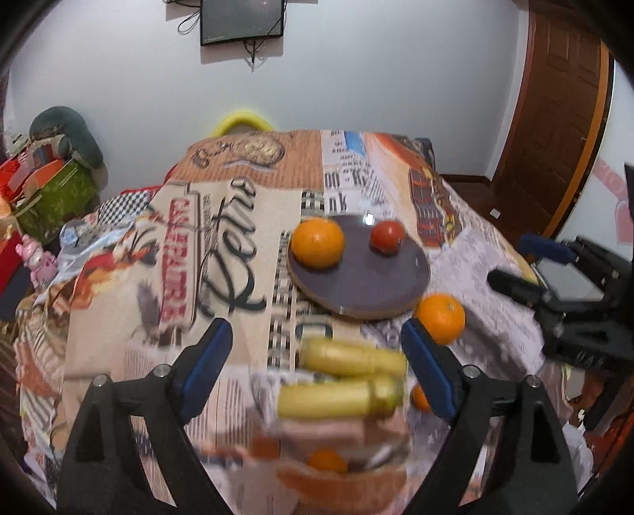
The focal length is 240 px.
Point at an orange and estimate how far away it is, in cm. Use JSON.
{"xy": [439, 311], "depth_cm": 23.6}
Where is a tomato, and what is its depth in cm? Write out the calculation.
Pixel: (388, 235)
Opposite edges: (379, 251), (395, 221)
Span in pixels = √((395 − 379)² + (251 − 221)²) = 34 px
Real span ≈ 4.8 cm
Depth = focal length × real span ÷ span in pixels = 240 × 4.8 ÷ 34 = 33.9 cm
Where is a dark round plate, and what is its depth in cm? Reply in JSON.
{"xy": [368, 285], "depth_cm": 30.3}
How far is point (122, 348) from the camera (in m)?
0.208
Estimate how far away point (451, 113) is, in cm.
132.6
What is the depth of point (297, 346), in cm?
24.3
